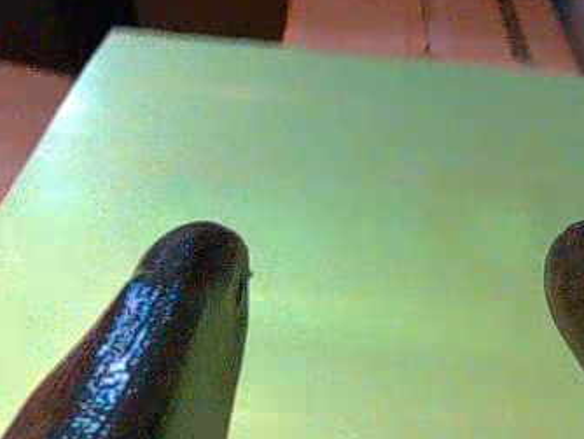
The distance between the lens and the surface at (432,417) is 31.9 cm.
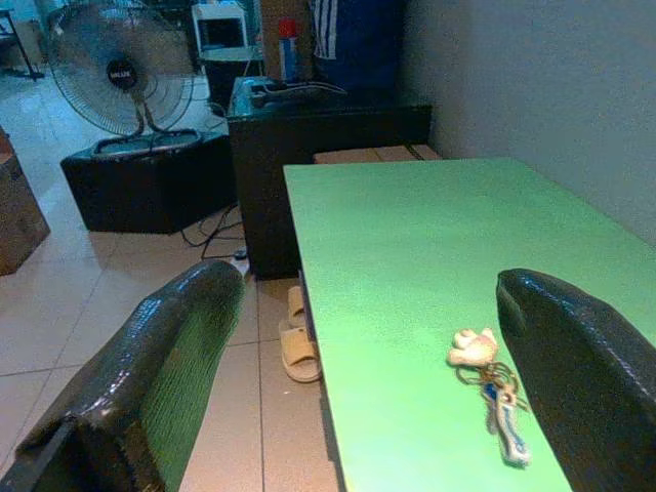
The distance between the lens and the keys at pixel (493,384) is 35.5 cm.
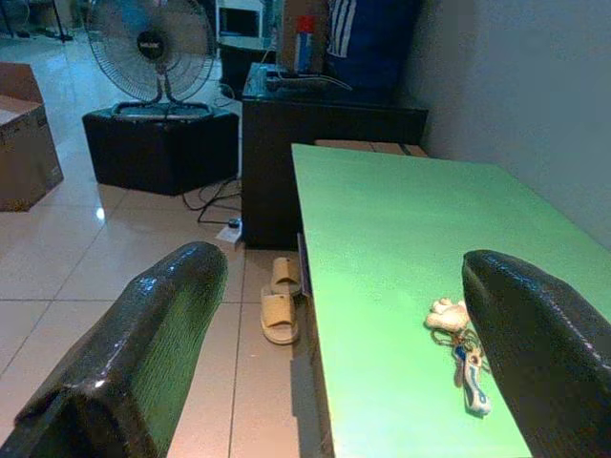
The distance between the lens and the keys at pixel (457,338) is 38.6 cm.
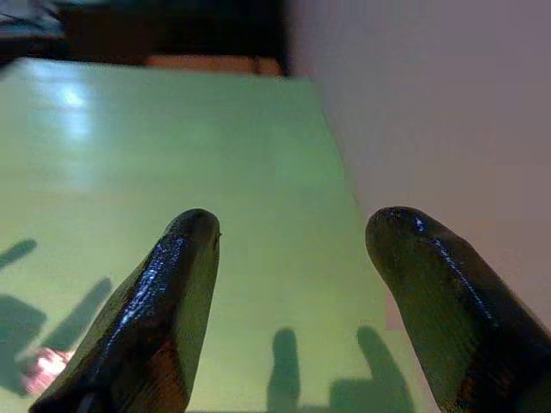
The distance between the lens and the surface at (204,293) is 8.1 cm.
